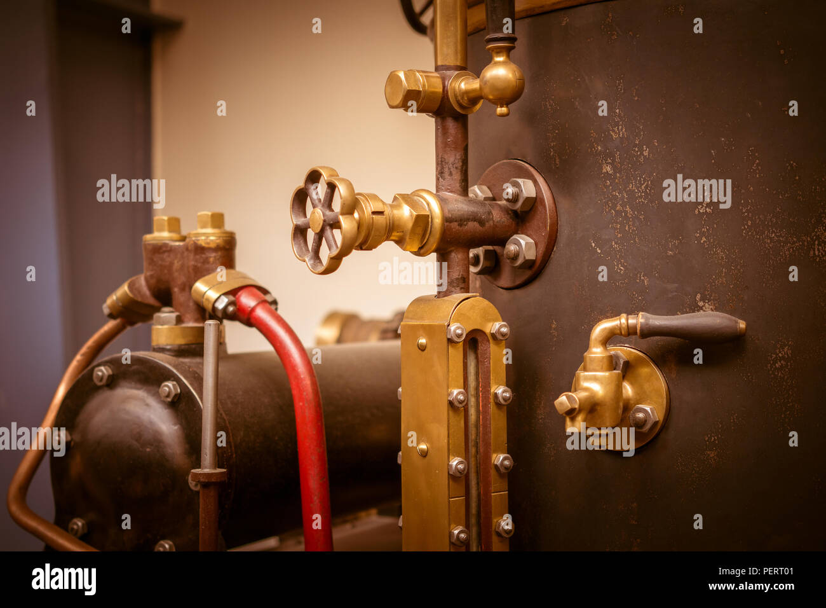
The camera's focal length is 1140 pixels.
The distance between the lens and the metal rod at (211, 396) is 0.807 m.
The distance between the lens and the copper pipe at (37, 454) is 0.948 m.
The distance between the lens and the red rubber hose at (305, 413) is 0.840 m.
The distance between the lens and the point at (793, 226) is 0.742 m.
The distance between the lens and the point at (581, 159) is 0.803 m.
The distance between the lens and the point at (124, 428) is 0.868 m.
